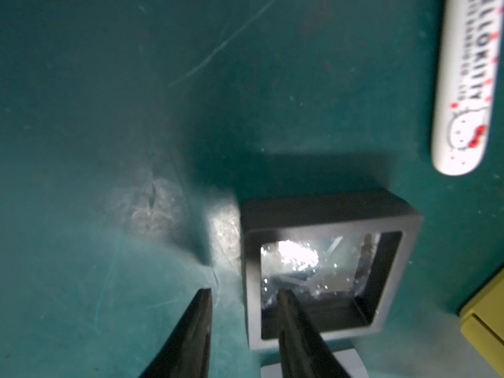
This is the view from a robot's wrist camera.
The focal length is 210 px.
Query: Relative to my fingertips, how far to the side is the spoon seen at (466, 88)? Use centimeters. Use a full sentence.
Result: Measured sideways from the fingers, the position of the spoon seen at (466, 88) is 7.4 cm right.
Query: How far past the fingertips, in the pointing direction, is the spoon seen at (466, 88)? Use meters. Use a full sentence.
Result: Along the gripper's pointing direction, the spoon seen at (466, 88) lies ahead of the fingertips by 0.014 m.
